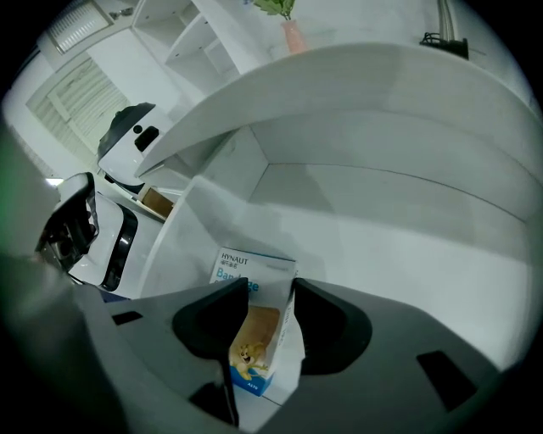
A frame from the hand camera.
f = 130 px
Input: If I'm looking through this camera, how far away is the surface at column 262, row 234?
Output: Looks like 6.0 inches.
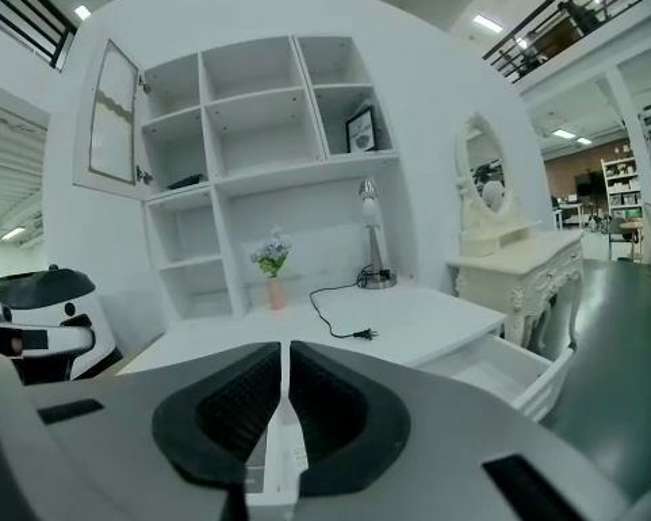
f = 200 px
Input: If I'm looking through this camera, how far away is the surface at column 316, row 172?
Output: Looks like 29.3 inches.
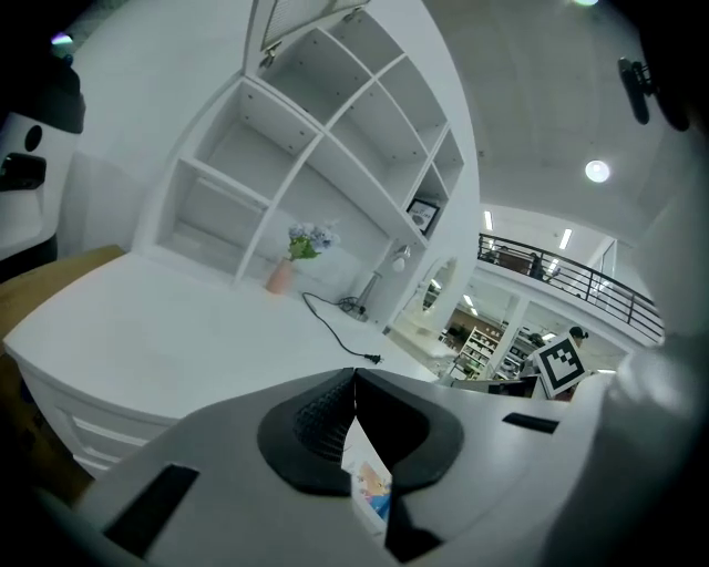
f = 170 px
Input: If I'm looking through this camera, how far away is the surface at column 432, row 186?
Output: Looks like 30.3 inches.
